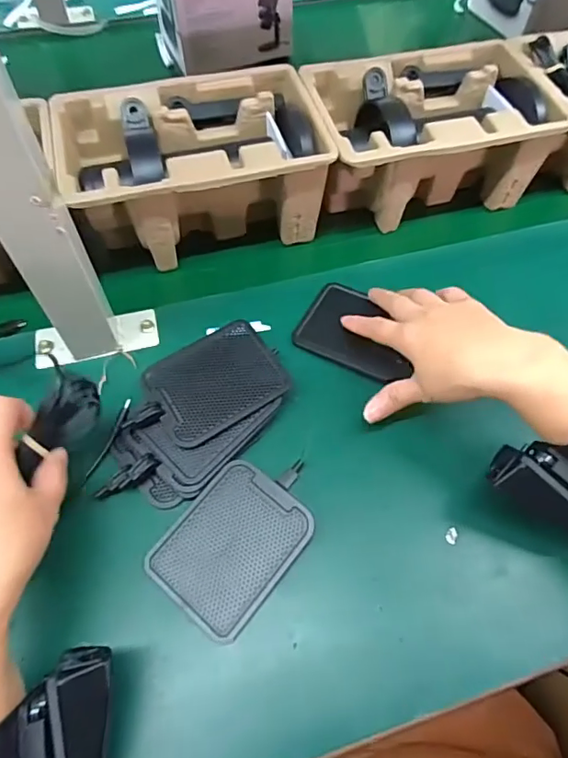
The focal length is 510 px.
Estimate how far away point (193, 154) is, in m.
0.439
